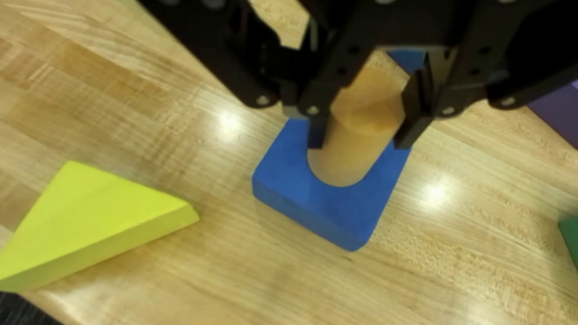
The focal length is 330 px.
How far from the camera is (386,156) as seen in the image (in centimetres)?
20.9

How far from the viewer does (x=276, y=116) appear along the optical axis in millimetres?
259

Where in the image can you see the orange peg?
(356,135)
